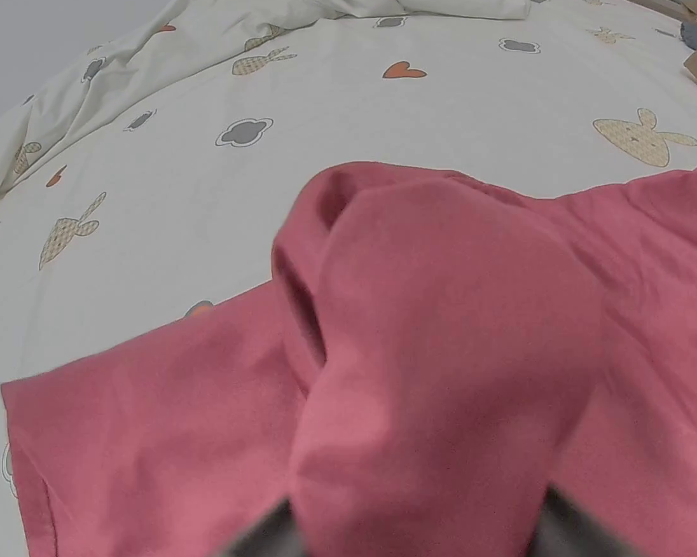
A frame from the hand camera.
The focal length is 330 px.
How far does the camera sit from the spot at pixel (208, 203), in millimetres? -> 211
What's the distance from my viewpoint to the spot at pixel (423, 152), in millimetres? -> 189
How far is the spot at pixel (584, 53) from me, looking through this camera, in millimetres? -> 244
